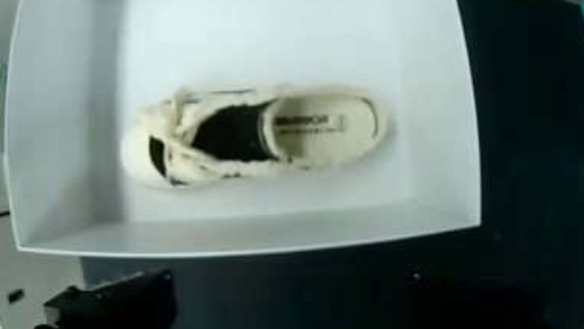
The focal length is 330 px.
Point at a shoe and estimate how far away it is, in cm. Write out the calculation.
Pixel: (193, 138)
Edge pixels: (249, 90), (258, 176)
Span in pixels = √((258 - 249)² + (176 - 90)²) = 86 px
True span ≈ 6.8 cm
Depth = focal length × true span / span in pixels = 330 × 6.8 / 86 = 26.1 cm
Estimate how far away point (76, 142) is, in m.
0.310
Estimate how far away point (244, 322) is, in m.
0.344
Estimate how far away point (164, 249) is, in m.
0.218
